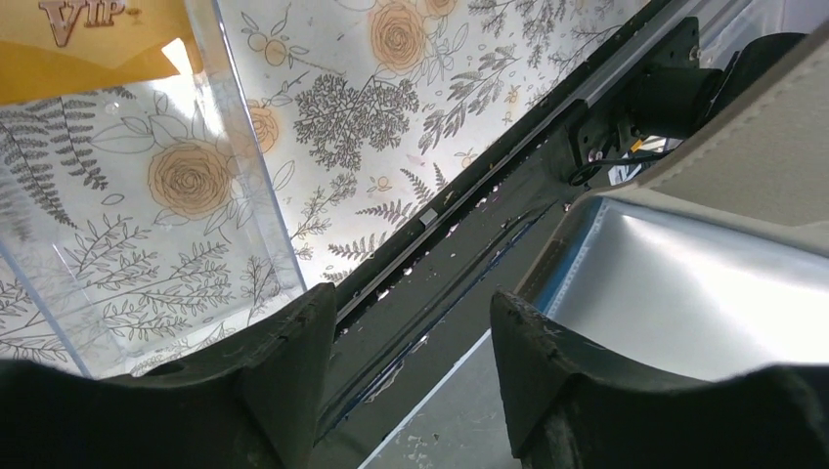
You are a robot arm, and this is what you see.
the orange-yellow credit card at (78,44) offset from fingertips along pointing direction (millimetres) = 88
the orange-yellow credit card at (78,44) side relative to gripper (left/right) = left
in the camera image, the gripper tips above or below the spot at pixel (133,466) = above
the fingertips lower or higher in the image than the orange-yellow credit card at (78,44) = lower
